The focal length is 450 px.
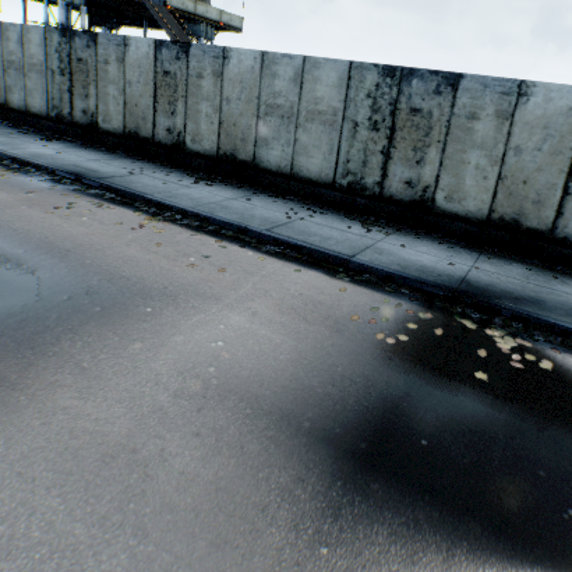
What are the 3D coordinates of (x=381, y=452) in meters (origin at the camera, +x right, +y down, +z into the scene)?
(0.83, 1.39, 3.91)

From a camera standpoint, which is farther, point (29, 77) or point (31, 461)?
point (29, 77)

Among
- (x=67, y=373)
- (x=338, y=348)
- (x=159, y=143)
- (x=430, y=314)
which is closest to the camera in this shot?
(x=67, y=373)

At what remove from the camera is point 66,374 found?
14.8ft

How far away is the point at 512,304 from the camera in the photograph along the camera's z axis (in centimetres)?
652

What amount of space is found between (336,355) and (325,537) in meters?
2.23

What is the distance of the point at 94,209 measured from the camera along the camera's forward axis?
920 centimetres

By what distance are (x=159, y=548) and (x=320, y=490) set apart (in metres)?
1.13

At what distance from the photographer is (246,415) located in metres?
4.21

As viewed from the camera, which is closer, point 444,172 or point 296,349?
point 296,349

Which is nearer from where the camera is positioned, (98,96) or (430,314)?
(430,314)

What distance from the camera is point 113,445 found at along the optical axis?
3.79 meters

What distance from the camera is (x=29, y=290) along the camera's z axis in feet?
19.4

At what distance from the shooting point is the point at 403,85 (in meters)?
8.96

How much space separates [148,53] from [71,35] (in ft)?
11.0

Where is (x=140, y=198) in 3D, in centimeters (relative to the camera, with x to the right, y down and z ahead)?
(-312, -195, 995)

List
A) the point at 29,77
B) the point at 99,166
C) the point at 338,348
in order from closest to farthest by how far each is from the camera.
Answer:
the point at 338,348 < the point at 99,166 < the point at 29,77

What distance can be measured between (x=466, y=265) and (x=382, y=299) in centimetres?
229

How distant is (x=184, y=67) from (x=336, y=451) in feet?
37.3

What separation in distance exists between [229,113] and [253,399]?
9.23 meters

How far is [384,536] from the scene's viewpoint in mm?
3224

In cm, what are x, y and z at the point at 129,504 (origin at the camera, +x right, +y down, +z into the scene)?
(-103, 144, 334)

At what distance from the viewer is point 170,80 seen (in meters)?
12.3
